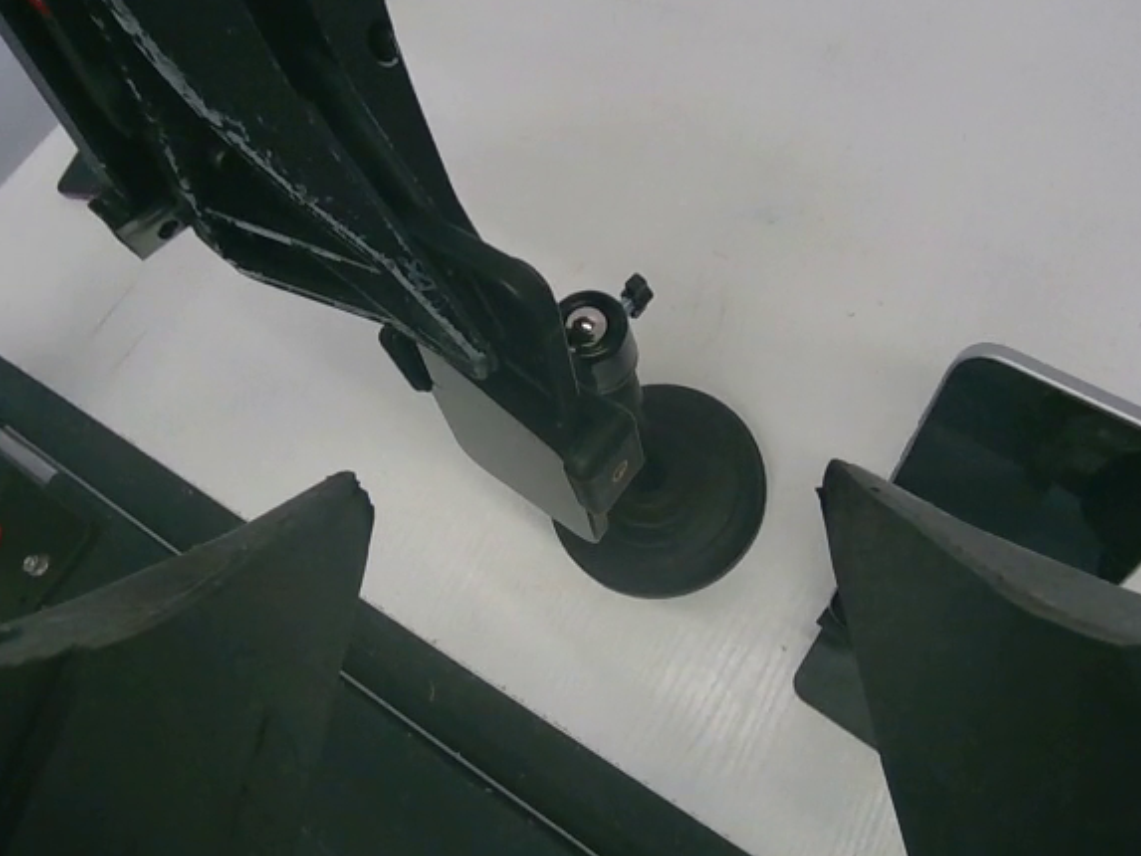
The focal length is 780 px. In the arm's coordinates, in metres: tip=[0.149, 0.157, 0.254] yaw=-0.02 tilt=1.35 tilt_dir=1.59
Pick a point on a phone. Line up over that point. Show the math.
Phone: at (1030, 454)
Spot straight below the gripper: (709, 654)
Gap right in the picture ≈ 0.109 m
Gap up in the picture ≈ 0.032 m
Picture right, in the arm's axes = (cos(yaw), sin(yaw)) = (cos(-0.02), sin(-0.02)) = (1.000, -0.020)
Picture up, in the arm's axes = (-sin(yaw), cos(yaw)) = (0.020, 1.000)
Move = gap right × picture right + gap up × picture up = 0.109 × (1.000, -0.020) + 0.032 × (0.020, 1.000) = (0.110, 0.030) m
New position = tip + move = (0.149, 0.157) + (0.110, 0.030) = (0.259, 0.187) m
Distance to move = √(0.110² + 0.030²) = 0.114 m
Lined up to begin with (within 0.02 m)? 0.114 ≥ 0.02, so no
